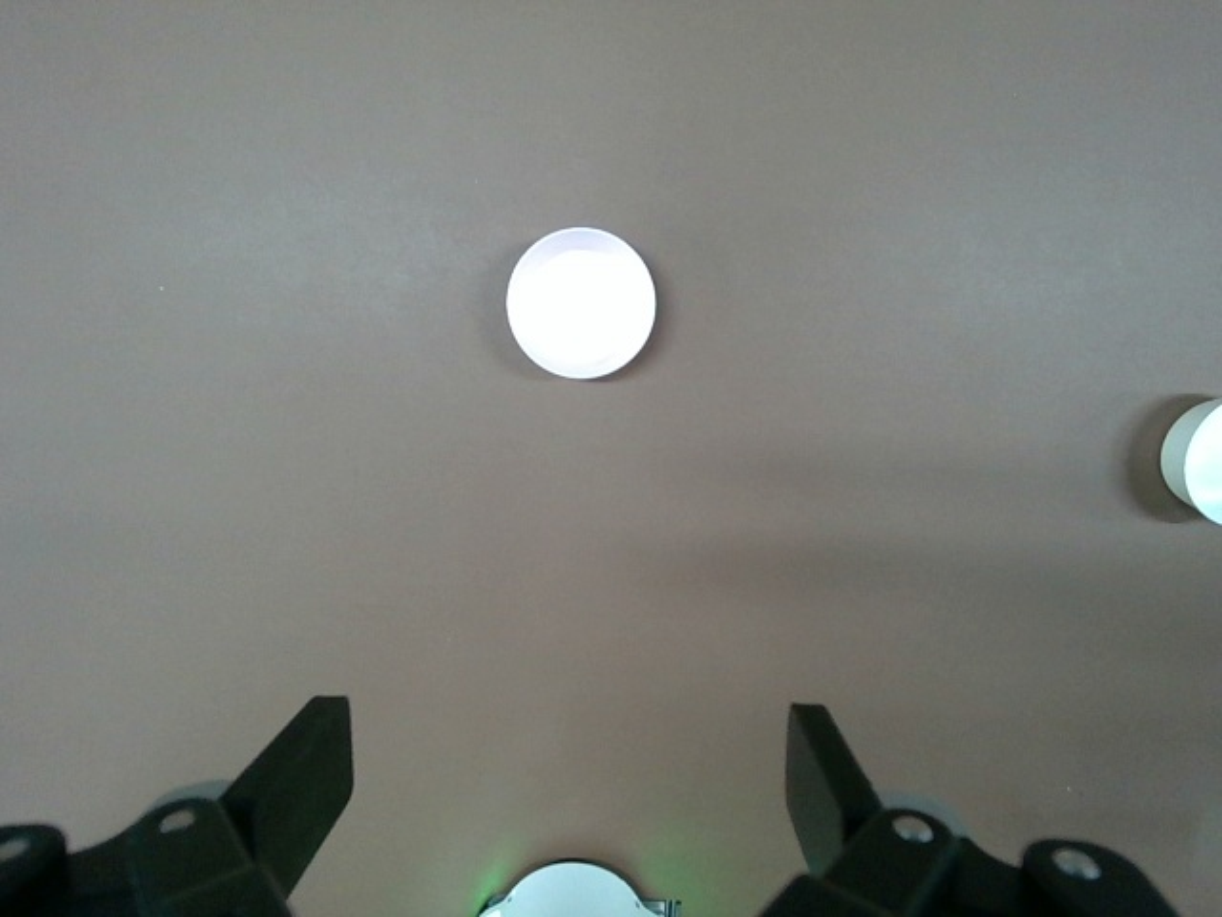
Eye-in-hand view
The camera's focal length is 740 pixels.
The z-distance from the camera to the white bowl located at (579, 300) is 63 centimetres.
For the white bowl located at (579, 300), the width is 12 centimetres.
